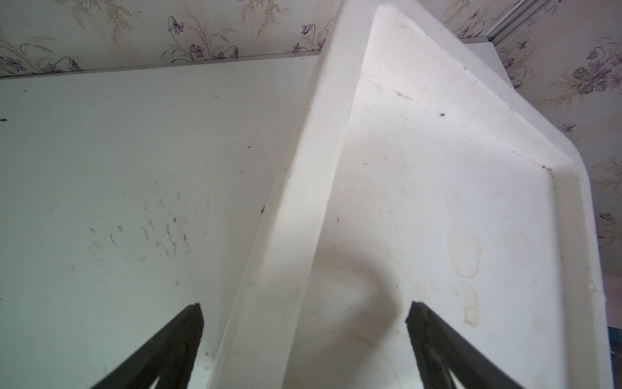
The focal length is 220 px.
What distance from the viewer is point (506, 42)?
61.2 centimetres

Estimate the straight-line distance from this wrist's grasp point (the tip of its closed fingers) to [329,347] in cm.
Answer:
1.8

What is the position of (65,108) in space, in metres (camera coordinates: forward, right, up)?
(0.300, -0.333, 0.108)

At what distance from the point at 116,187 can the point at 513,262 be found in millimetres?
424

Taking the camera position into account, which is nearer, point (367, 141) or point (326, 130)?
point (326, 130)

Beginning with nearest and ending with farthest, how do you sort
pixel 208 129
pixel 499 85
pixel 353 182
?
pixel 353 182
pixel 499 85
pixel 208 129

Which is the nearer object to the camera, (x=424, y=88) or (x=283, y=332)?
(x=283, y=332)

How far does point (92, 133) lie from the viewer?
302 millimetres

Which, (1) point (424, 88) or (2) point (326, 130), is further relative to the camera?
(1) point (424, 88)

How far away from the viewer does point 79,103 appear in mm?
305

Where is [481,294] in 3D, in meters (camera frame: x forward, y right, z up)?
(0.128, 0.102, -0.056)

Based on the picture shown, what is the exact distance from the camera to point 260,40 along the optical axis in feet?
1.279

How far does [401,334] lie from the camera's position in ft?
0.362

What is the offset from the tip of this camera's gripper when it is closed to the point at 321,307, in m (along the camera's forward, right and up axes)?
(0.005, 0.006, 0.001)

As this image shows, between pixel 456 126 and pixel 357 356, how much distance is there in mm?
143

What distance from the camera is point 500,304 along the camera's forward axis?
0.131 meters

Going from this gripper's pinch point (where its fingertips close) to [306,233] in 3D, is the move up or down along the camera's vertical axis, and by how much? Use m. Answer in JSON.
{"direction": "up", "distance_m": 0.036}

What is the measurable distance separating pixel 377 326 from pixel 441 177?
0.089 metres

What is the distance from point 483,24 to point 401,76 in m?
0.702

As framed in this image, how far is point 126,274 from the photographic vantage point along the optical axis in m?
0.277

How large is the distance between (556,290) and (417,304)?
142 millimetres

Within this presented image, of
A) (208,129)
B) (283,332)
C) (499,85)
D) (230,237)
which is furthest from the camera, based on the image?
(208,129)

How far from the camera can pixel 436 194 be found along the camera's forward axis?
5.13 inches

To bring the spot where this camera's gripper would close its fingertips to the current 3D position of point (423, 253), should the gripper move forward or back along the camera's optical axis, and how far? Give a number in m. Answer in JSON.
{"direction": "forward", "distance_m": 0.026}

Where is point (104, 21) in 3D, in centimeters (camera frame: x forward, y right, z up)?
(28.8, -26.9, 21.2)

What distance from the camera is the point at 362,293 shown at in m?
0.108

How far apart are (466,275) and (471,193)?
0.158ft
